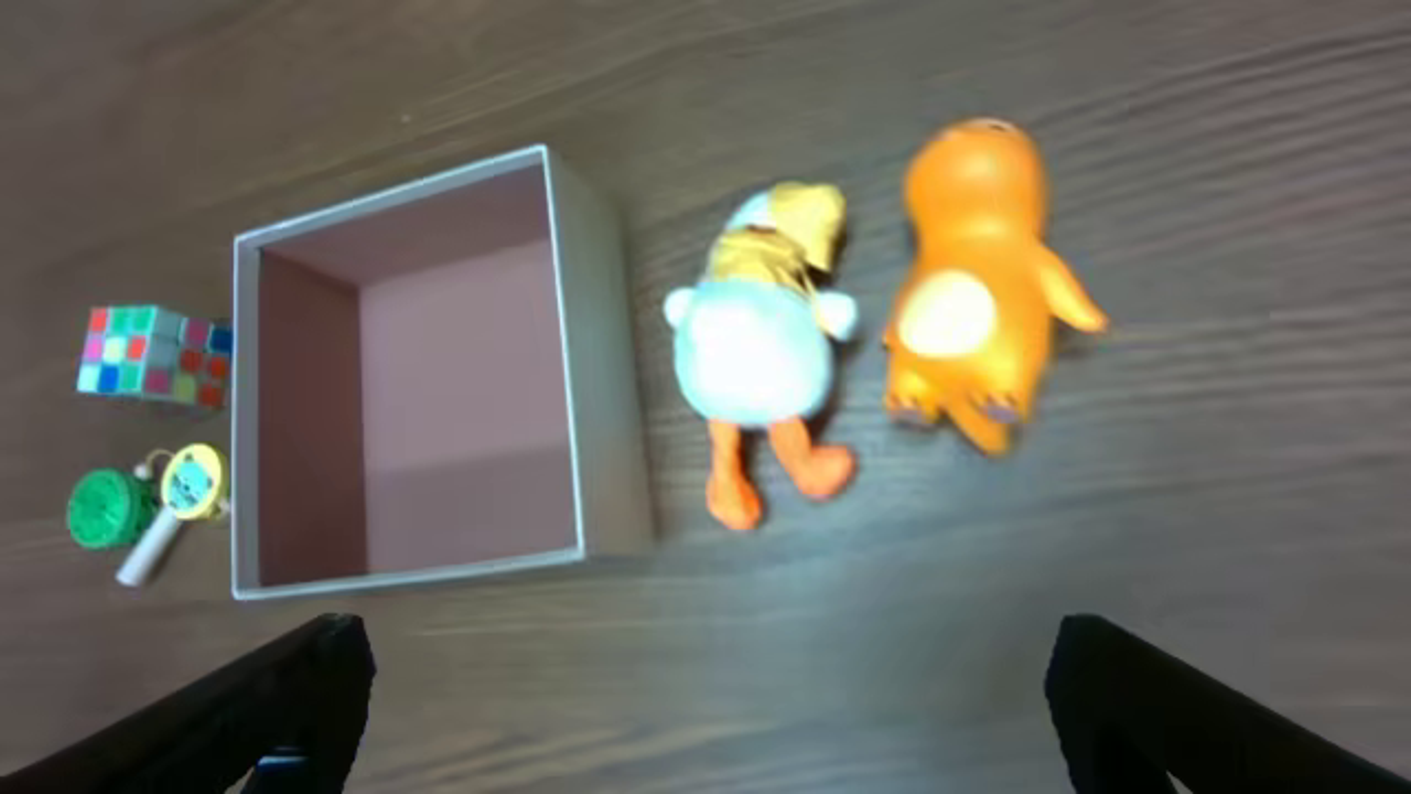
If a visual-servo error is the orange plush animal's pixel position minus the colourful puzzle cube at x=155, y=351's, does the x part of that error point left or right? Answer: right
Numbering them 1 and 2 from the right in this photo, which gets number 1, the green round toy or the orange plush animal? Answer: the orange plush animal
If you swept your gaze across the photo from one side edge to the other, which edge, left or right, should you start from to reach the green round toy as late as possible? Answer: right
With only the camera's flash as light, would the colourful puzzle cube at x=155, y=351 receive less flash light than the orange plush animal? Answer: yes
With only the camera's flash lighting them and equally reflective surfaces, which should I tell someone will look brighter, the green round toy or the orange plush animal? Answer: the orange plush animal
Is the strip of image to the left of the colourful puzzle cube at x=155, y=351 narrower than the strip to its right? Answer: yes
